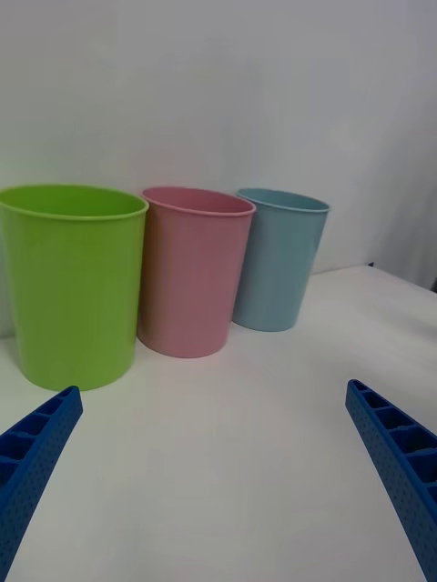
- Give me the depth of the pink bin at 191,273. Give it in cm. Return JSON.
- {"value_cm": 47.9}
- Which is nearer to the camera, would you say: the spot at pixel 198,190 or the spot at pixel 43,30? Return JSON.
- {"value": "spot at pixel 43,30"}
- So how far away from us is the spot at pixel 117,180 in this picture? Give it in cm. Return JSON.
- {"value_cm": 53.3}
- Camera-wise, the spot at pixel 299,466 or the spot at pixel 274,82, which is closer? Return JSON.
- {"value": "spot at pixel 299,466"}
- Estimate the camera's range to the spot at pixel 168,366. Give it in cm. Return JSON.
- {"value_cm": 51.6}
- Let me check the distance from the spot at pixel 371,353 to the pink bin at 191,273. Give it in cm. Return JSON.
- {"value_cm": 35.8}
- What's the depth of the spot at pixel 371,353 in this frame? Give it in cm. Return JSON.
- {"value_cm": 61.9}
- I'm wondering how far the spot at pixel 299,466 is from the spot at pixel 168,366. Give it in cm. Return JSON.
- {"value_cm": 22.2}
